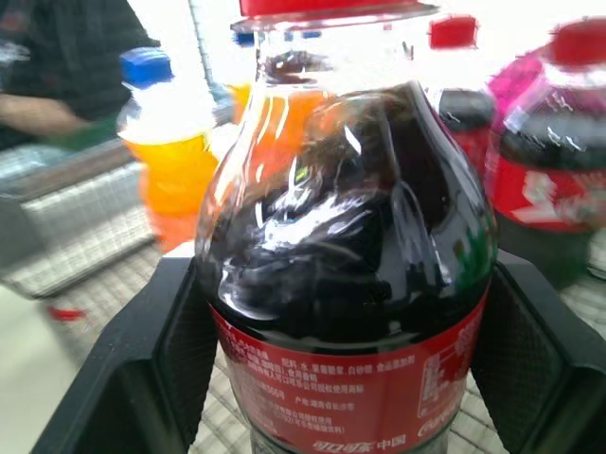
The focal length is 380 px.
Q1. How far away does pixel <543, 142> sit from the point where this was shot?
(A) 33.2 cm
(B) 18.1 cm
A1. (B) 18.1 cm

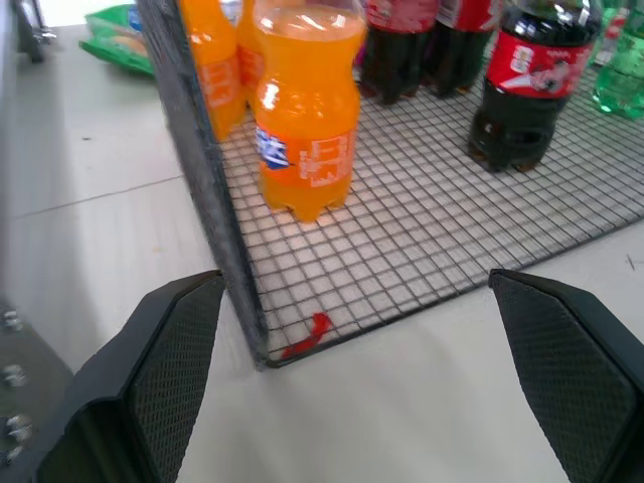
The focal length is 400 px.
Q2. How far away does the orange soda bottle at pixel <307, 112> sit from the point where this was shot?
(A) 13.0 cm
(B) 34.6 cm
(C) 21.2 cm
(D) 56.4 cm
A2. (C) 21.2 cm

